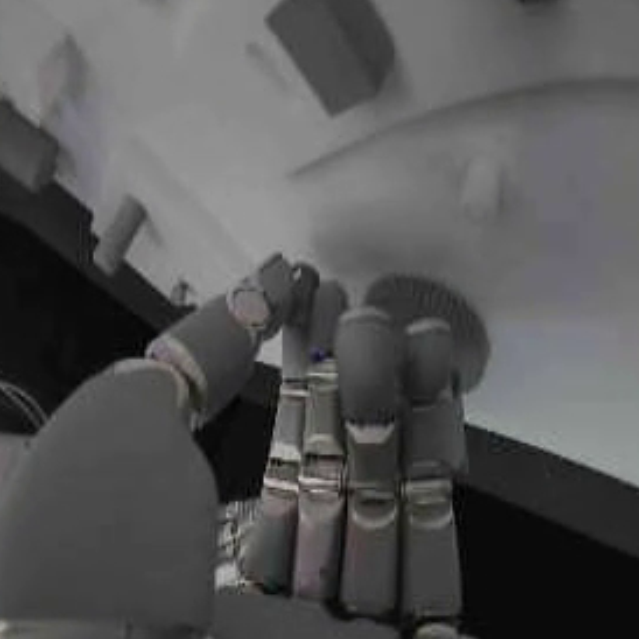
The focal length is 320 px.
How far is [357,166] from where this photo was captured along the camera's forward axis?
4.01 inches

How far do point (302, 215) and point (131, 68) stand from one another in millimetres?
83

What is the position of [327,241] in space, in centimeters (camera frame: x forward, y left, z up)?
(13.8, -0.4, 2.7)

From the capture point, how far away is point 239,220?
15.5cm

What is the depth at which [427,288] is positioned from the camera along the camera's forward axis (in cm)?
12.3

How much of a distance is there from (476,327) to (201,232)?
0.134 m

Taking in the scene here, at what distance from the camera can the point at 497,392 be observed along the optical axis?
0.149 metres

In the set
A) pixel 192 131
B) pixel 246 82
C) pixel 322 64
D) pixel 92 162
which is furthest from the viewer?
pixel 92 162

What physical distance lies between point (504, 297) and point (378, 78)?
0.078 m

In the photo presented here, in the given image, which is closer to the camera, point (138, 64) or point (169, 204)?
point (138, 64)

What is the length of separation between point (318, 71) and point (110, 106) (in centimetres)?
12.0

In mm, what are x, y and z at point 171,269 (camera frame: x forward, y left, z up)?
(216, 106, 33)

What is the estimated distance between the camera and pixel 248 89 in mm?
87

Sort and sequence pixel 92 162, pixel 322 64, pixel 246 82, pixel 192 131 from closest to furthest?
pixel 322 64
pixel 246 82
pixel 192 131
pixel 92 162

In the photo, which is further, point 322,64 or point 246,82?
point 246,82

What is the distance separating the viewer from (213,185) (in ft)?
0.460

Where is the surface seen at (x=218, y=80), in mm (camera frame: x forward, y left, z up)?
(89, 27, 62)

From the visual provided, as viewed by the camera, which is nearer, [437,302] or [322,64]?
[322,64]

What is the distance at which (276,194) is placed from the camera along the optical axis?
129mm

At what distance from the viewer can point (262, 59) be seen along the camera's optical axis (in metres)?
0.076

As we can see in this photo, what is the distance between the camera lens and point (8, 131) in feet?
0.422

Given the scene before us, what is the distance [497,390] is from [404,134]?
112mm

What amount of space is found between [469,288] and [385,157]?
0.049m
